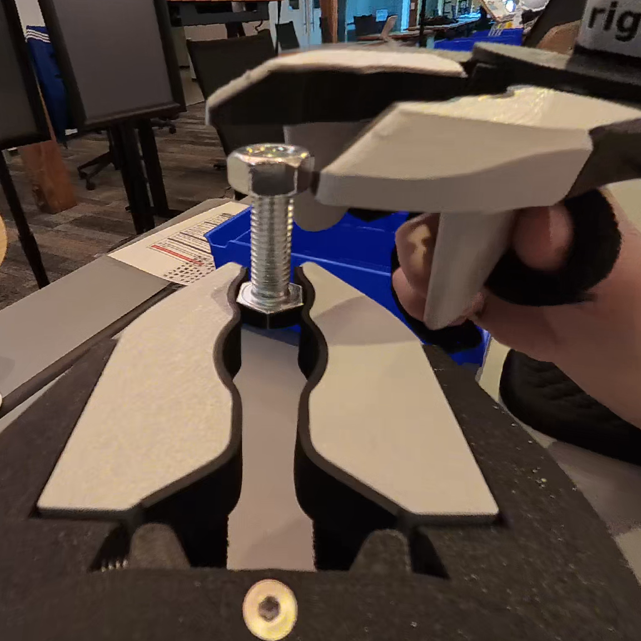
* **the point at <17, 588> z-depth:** 0.052 m
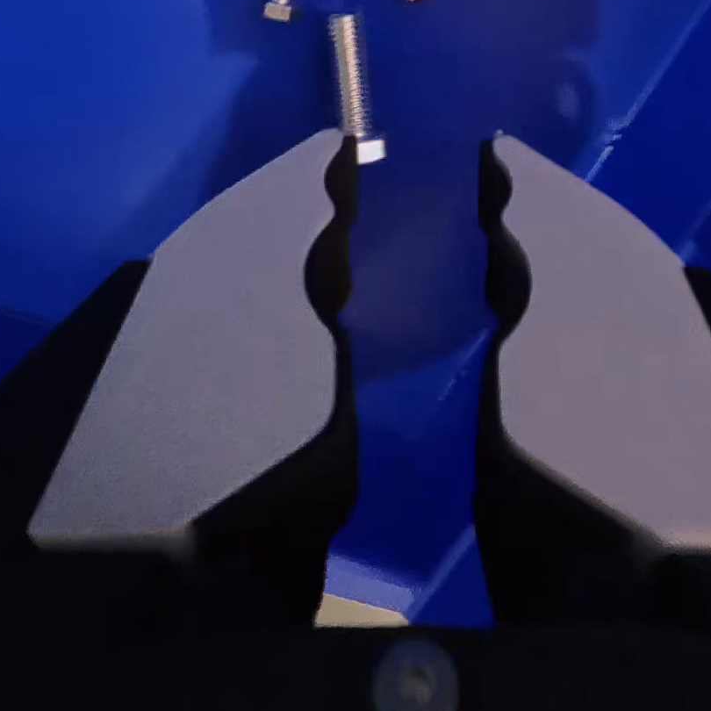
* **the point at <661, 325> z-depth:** 0.083 m
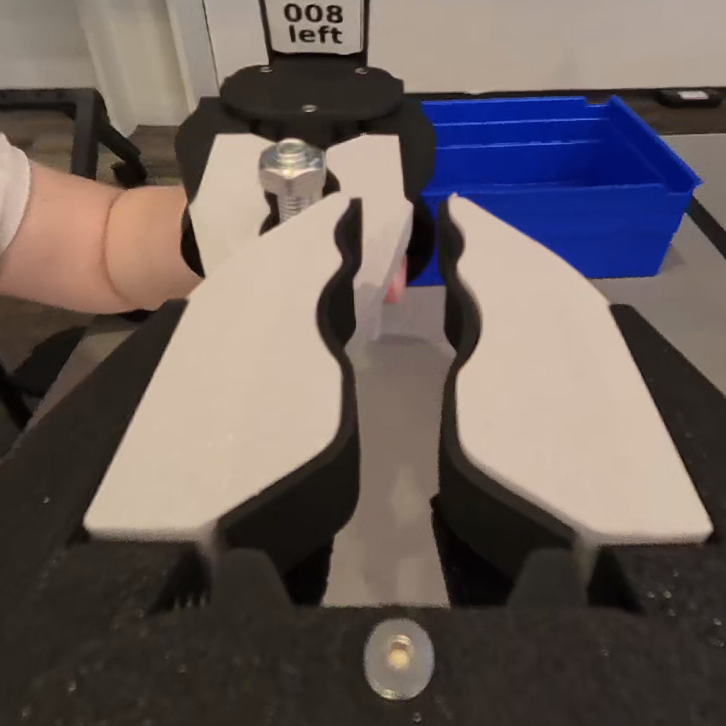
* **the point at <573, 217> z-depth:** 0.464 m
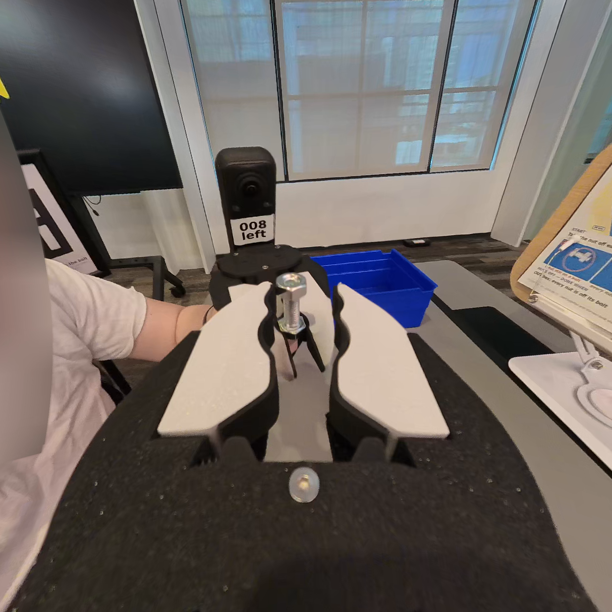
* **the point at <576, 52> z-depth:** 2.140 m
